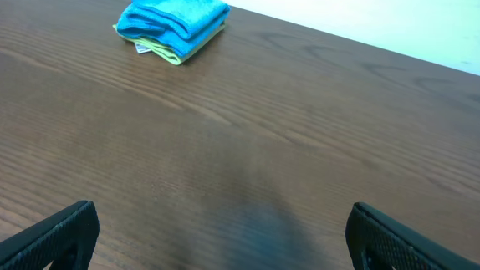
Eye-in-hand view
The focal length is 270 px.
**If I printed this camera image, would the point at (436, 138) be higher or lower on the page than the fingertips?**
higher

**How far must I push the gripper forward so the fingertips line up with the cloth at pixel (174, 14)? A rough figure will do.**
30 cm

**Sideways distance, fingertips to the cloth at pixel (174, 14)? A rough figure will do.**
left 6 cm

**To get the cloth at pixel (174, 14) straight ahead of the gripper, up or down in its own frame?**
up

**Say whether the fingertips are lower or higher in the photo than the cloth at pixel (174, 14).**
lower

